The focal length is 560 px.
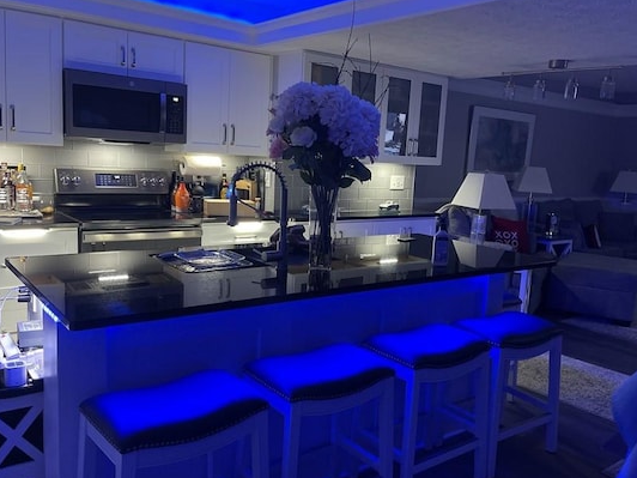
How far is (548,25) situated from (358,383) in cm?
235

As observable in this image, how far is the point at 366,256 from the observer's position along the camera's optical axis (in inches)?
102

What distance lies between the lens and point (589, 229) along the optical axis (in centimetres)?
689

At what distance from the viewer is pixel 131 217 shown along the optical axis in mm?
3947

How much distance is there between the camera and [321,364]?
1.94 meters

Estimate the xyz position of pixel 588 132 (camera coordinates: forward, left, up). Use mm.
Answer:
(7831, -3803, 1500)

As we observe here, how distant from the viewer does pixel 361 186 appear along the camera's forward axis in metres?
5.21

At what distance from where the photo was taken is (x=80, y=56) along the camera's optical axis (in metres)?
3.64

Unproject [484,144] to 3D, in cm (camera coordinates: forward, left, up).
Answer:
(634, -188, 107)

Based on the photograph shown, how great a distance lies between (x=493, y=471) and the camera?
2.49 m

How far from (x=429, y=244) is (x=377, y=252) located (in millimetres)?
427

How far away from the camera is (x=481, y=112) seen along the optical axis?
20.3ft

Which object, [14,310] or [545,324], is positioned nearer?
[545,324]

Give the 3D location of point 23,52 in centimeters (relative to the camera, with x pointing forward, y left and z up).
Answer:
(346, 179, 114)

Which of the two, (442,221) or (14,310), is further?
(14,310)

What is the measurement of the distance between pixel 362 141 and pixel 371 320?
0.76m

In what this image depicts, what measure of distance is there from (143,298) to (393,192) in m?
3.96

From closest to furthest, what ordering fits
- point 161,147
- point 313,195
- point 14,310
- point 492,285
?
point 313,195 < point 492,285 < point 14,310 < point 161,147

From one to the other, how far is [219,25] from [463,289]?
257cm

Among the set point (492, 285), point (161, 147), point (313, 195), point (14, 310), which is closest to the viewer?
point (313, 195)

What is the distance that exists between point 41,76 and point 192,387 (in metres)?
2.70

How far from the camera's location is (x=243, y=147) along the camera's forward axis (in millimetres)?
4420
